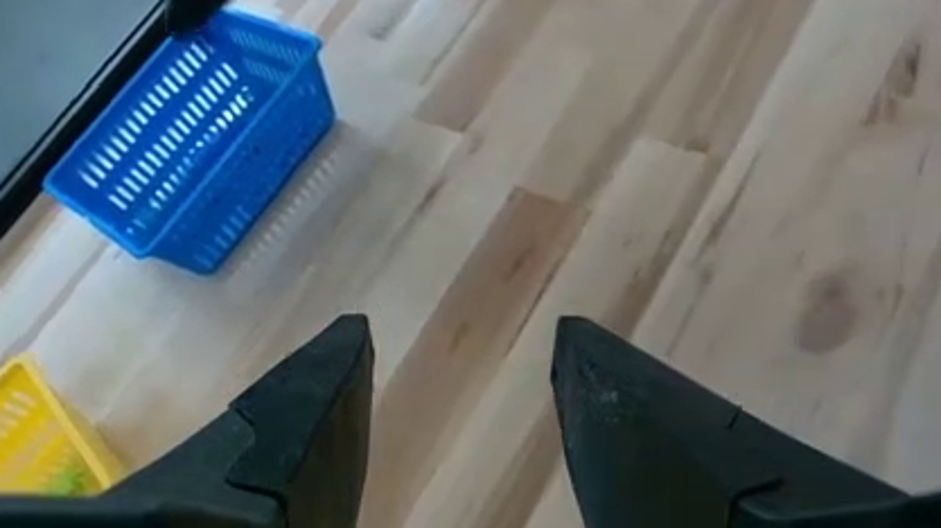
Query: How far does the arm still need to advance before the fingertips are even with the blue basket at pixel <177, 172>?
Result: About 36.5 centimetres, forward only.
Query: how to center the jaws on the yellow basket at pixel <21, 447>? left or right, up or down, how much
Result: 21.0 centimetres left and 18.2 centimetres down should do it.
Query: Relative to my fingertips, how far to the side is the blue basket at pixel <177, 172>?
Result: Looks like 16.0 centimetres left.
Query: Approach-axis distance from fingertips to the yellow basket at pixel <21, 447>, please.
Result: Around 21.9 centimetres forward.
